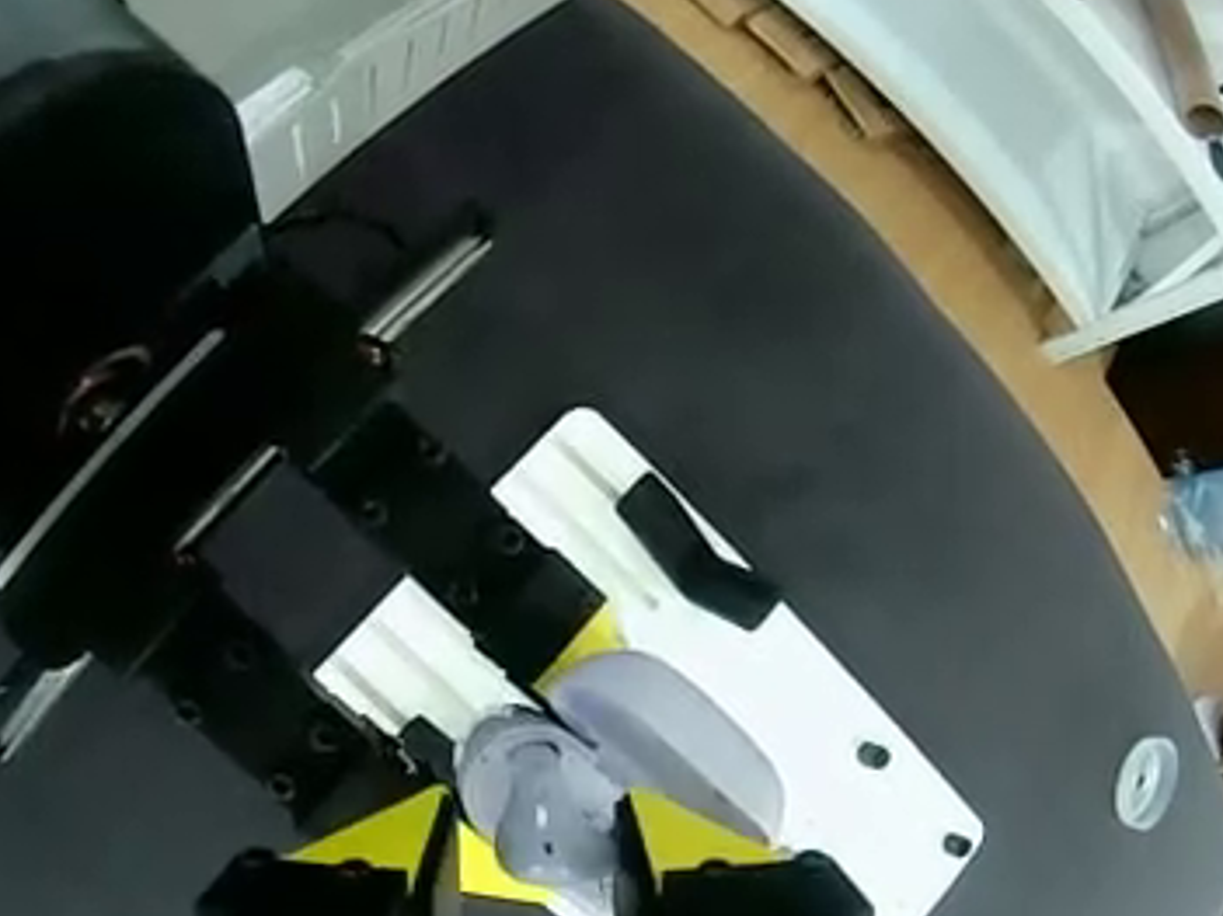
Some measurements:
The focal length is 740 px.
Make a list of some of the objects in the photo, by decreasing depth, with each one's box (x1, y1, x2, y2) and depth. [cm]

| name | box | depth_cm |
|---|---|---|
| cardboard box | [822, 63, 906, 143] | 119.8 |
| cardboard box | [742, 3, 836, 84] | 118.4 |
| white tape roll | [1115, 735, 1181, 832] | 34.8 |

